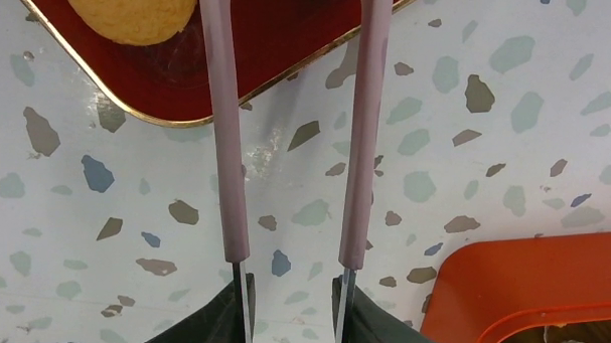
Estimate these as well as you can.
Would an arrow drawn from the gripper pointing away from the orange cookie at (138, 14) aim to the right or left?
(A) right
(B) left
A
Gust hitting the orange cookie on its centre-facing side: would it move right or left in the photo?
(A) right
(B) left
B
